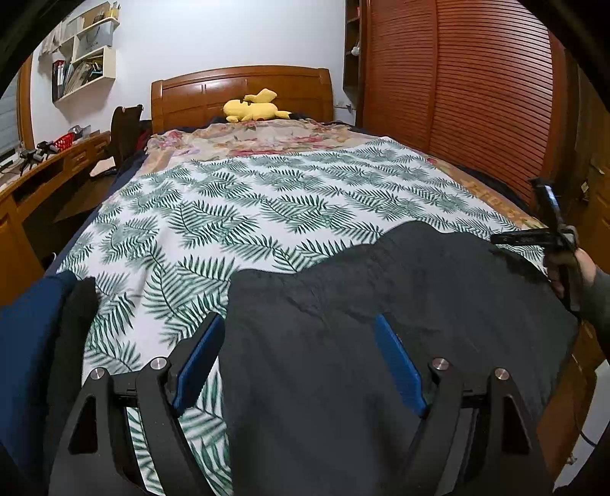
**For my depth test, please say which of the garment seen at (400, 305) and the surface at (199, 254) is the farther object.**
I think the surface at (199, 254).

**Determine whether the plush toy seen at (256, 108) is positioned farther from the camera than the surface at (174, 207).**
yes

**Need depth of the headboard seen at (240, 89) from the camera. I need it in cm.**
Depth: 116.5 centimetres.

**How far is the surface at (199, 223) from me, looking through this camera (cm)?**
I'd estimate 37.9 centimetres.

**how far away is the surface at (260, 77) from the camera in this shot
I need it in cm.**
116.9 centimetres or so.

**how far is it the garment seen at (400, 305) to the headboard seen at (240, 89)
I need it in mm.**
roughly 1518 millimetres

